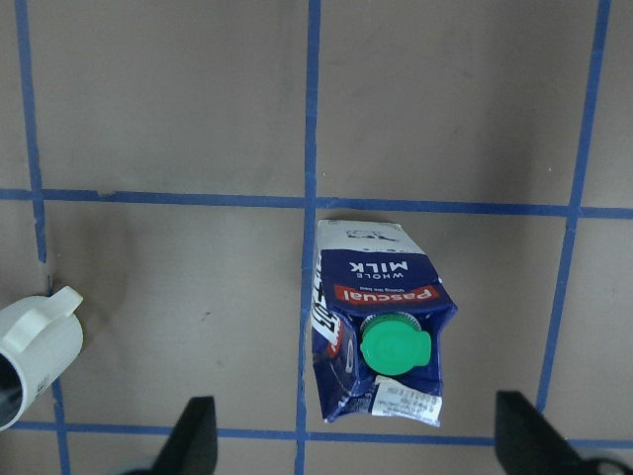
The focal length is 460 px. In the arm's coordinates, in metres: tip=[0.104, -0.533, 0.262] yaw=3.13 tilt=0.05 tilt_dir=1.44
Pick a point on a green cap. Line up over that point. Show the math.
Green cap: pixel (395, 348)
Spot straight below the gripper: (342, 324)
Gap right in the picture ≈ 0.027 m
Gap up in the picture ≈ -0.012 m
Picture right, in the arm's axes = (cos(yaw), sin(yaw)) = (cos(3.13), sin(3.13)) = (-1.000, 0.012)
Picture up, in the arm's axes = (-sin(yaw), cos(yaw)) = (-0.012, -1.000)
Move = gap right × picture right + gap up × picture up = 0.027 × (-1.000, 0.012) + (-0.012) × (-0.012, -1.000) = (-0.027, 0.012) m
Target = tip + move = (0.104, -0.533) + (-0.027, 0.012) = (0.077, -0.521) m
Distance to move = √((-0.027)² + 0.012²) = 0.030 m
Lined up already (within 0.02 m)? 0.030 ≥ 0.02, so no
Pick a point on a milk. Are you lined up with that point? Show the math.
Milk: pixel (381, 327)
Spot straight below the gripper: (342, 324)
Gap right in the picture ≈ 0.020 m
Gap up in the picture ≈ 0.000 m
Picture right, in the arm's axes = (cos(yaw), sin(yaw)) = (cos(3.13), sin(3.13)) = (-1.000, 0.012)
Picture up, in the arm's axes = (-sin(yaw), cos(yaw)) = (-0.012, -1.000)
Move = gap right × picture right + gap up × picture up = 0.020 × (-1.000, 0.012) + 0.000 × (-0.012, -1.000) = (-0.020, 0.000) m
Target = tip + move = (0.104, -0.533) + (-0.020, 0.000) = (0.084, -0.533) m
Distance to move = √((-0.020)² + 0.000²) = 0.02000 m
Lined up (within 0.02 m)? 0.02000 ≥ 0.02, so no
